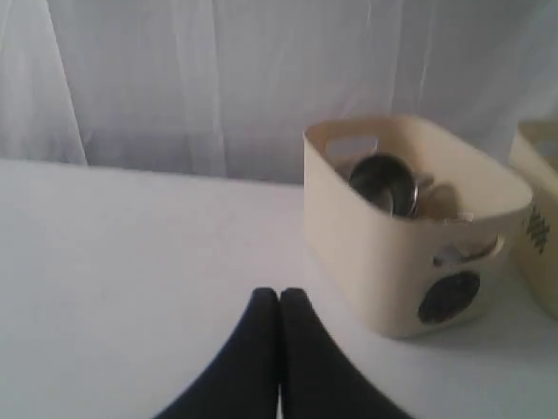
1. In this picture, how far from the camera is the spot at pixel (529,380)?
0.457 m
2. Say the depth of the mug at (382,181).
0.578 m
3. How far is the spot at pixel (467,301) located from the mug at (382,181)?
0.169 m
4. What's the camera's distance to the spot at pixel (154,253)?
0.594 m
5. How far off is the spot at pixel (45,20) from whoever took this picture?
0.712 m
6. how far away is the spot at pixel (467,301) from the camera in this shot
0.486 m
7. Distance of the spot at pixel (11,338) from camera < 0.3 m? Return a boolean.
false
